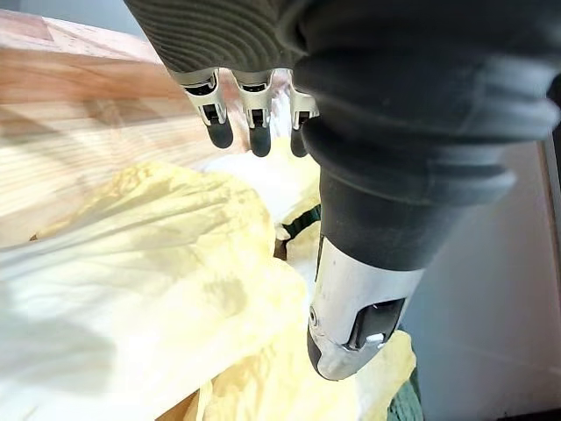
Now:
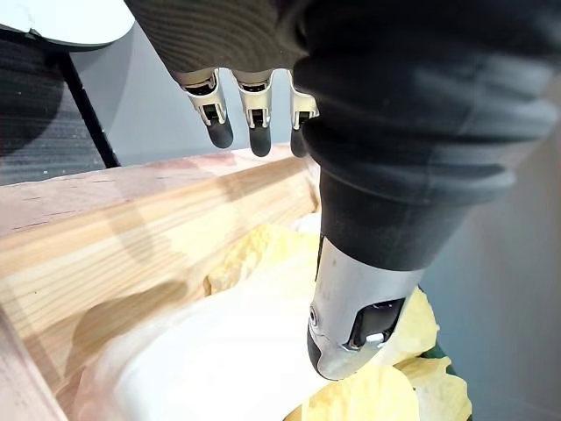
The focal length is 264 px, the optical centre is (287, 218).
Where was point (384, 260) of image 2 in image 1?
on the gripper
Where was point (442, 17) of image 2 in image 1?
on the gripper
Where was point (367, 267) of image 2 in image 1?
on the gripper
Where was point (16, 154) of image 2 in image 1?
out of view
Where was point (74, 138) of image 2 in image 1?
out of view
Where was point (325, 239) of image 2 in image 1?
on the gripper
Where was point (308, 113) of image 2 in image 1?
on the gripper
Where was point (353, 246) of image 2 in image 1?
on the gripper
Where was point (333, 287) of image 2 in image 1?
on the gripper
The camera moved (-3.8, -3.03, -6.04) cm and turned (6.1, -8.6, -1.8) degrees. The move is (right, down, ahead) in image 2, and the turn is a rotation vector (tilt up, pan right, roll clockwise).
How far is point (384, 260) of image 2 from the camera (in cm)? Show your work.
In image 1: it moves with the camera, so can't triangulate
Depth ≈ 6.5 cm
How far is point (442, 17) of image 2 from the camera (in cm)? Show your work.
In image 1: it moves with the camera, so can't triangulate
Depth ≈ 3.9 cm
